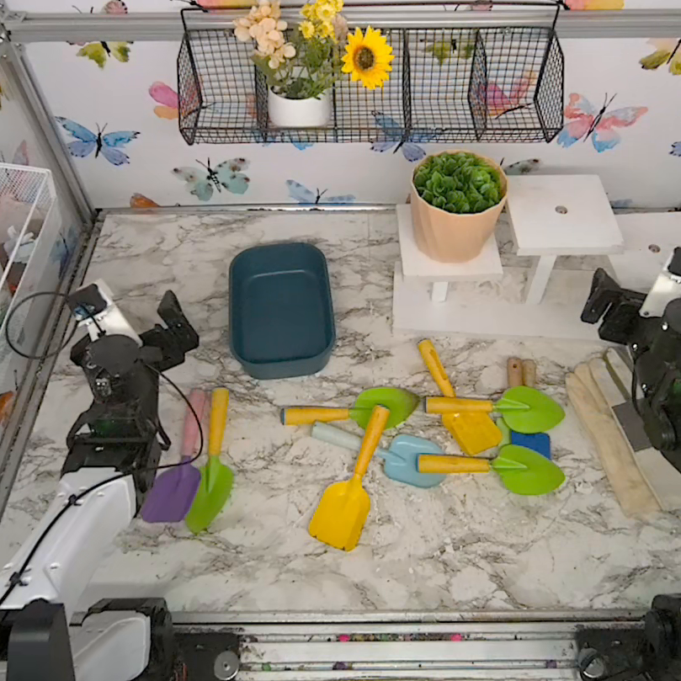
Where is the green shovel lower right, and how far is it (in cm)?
(524, 468), 88.9 cm
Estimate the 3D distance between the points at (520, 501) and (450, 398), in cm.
17.5
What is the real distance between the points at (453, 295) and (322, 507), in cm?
41.4
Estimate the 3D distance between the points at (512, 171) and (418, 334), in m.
0.38
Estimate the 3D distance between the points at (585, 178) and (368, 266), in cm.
40.1
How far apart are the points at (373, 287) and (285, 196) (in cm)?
28.1
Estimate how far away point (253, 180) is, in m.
1.23
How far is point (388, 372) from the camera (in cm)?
101.3
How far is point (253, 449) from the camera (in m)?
0.93
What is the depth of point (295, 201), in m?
1.27
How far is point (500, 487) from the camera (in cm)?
88.9
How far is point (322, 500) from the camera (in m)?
0.88
